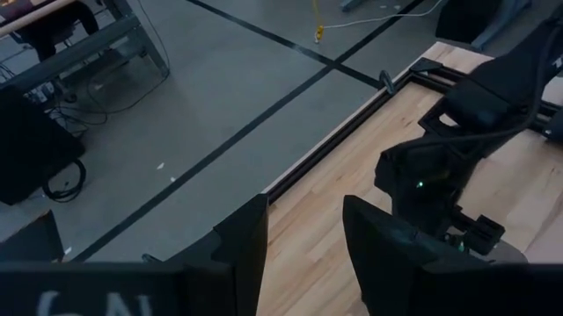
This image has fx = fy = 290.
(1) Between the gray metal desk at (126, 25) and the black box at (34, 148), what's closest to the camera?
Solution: the black box
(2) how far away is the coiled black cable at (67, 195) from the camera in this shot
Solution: around 191.9 cm
